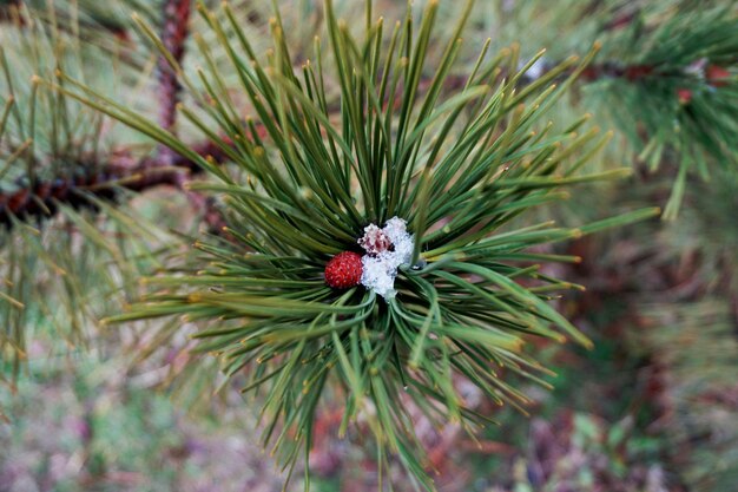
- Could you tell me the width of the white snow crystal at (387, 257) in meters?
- Approximately 0.011 m.
